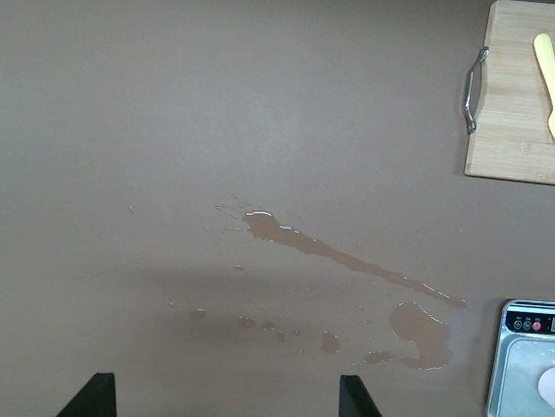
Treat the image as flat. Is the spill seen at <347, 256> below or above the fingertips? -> above
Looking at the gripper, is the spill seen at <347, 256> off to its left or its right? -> right
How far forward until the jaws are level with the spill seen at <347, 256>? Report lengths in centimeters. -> 40.9 cm
